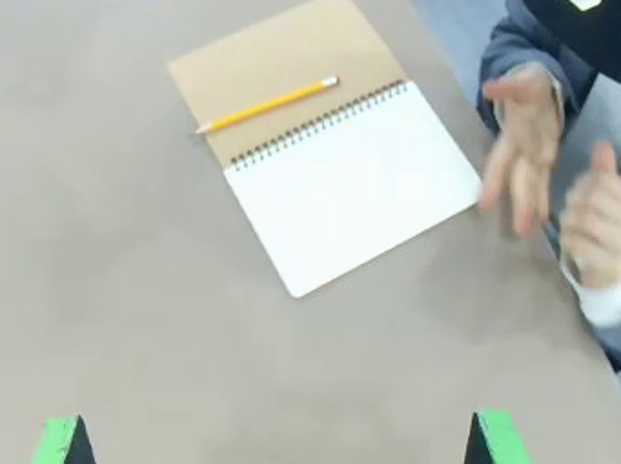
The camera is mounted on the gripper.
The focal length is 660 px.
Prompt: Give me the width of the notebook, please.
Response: ~20.5 centimetres

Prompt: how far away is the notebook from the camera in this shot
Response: ~60.8 centimetres

